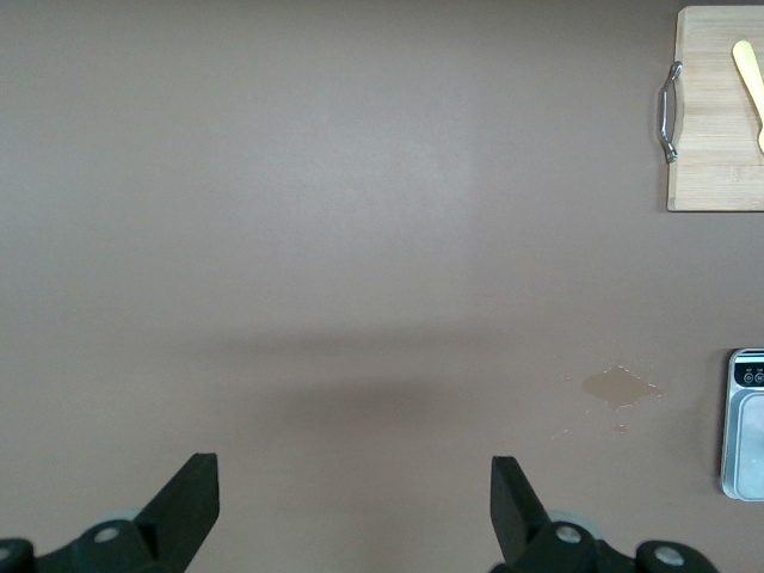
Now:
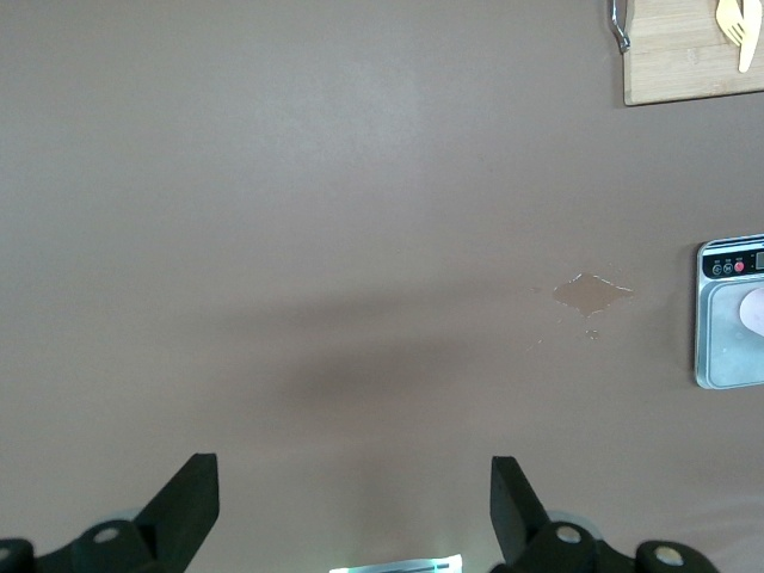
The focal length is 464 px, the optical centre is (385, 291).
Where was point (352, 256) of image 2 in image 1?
[390, 325]
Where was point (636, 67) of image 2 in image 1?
[681, 177]
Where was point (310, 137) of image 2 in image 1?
[365, 207]
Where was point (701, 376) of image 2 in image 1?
[727, 485]
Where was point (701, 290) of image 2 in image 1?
[731, 397]
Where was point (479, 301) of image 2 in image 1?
[509, 383]
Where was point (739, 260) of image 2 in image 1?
out of view
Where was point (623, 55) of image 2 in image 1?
[669, 165]
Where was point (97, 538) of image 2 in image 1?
on the gripper
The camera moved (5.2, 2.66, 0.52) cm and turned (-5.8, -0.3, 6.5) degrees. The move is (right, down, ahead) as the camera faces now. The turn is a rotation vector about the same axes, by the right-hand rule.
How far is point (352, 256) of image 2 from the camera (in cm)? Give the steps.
Match in image 1: (390, 325)
Lens distortion: small
With the camera's turn undone = (390, 325) rotated by (5.8, 0.3, -6.5) degrees = (394, 277)
Parallax in x = 394 − 352 = 42 px
Pixels from centre = 394 − 385 = 9 px
Depth = (focal length × move right − pixels from centre × move ahead) ÷ parallax = (464 × 5.2 − 9 × 0.52) ÷ 42 = (2412.8 − 4.68) ÷ 42 = 2408.12 ÷ 42 = 57.3 cm
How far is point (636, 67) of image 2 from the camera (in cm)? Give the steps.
Match in image 1: (681, 177)
Lens distortion: small
With the camera's turn undone = (681, 177) rotated by (5.8, 0.3, -6.5) degrees = (677, 91)
Parallax in x = 677 − 636 = 41 px
Pixels from centre = 677 − 385 = 292 px
Depth = (focal length × move right − pixels from centre × move ahead) ÷ parallax = (464 × 5.2 − 292 × 0.52) ÷ 41 = (2412.8 − 151.84) ÷ 41 = 2260.96 ÷ 41 = 55.1 cm
